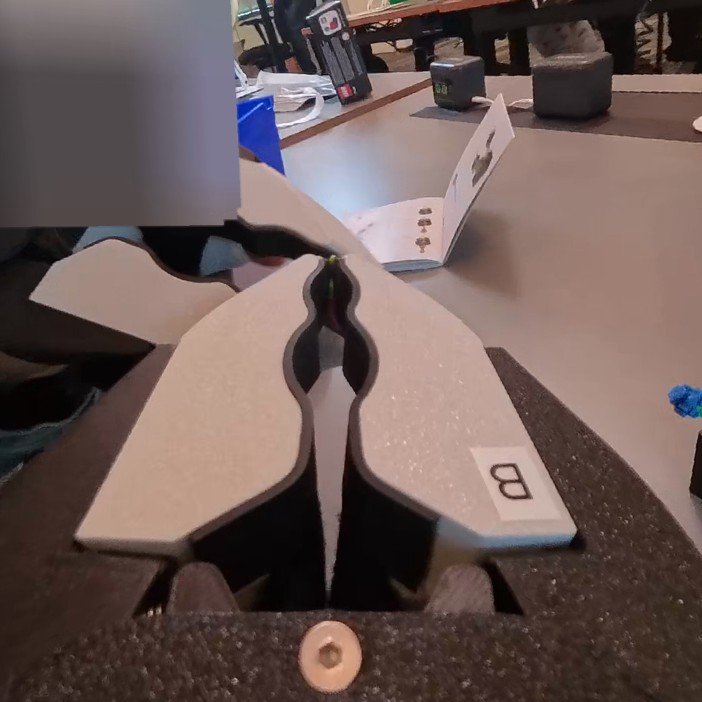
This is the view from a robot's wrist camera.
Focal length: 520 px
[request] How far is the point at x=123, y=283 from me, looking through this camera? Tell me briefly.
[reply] It's about 14.5 cm away.
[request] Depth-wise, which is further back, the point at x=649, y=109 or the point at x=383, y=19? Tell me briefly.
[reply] The point at x=383, y=19 lies farther out.
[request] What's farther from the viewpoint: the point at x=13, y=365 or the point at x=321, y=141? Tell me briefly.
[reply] The point at x=321, y=141 is further.
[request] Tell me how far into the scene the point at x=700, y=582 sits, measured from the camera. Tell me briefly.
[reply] 6.5 cm, roughly.
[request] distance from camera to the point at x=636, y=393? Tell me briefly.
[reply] 24.8 cm, roughly.
